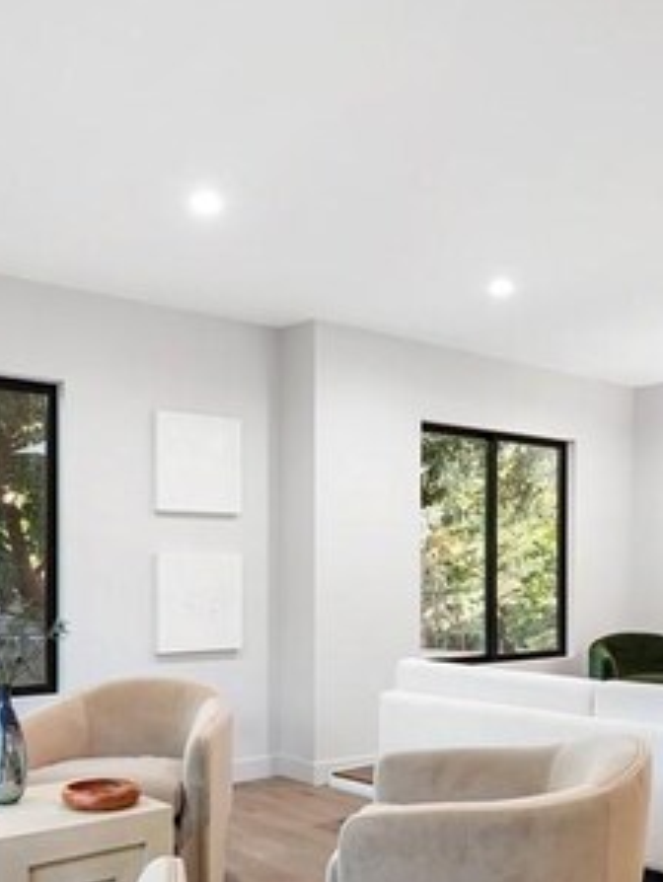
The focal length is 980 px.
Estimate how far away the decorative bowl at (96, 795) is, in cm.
279.7
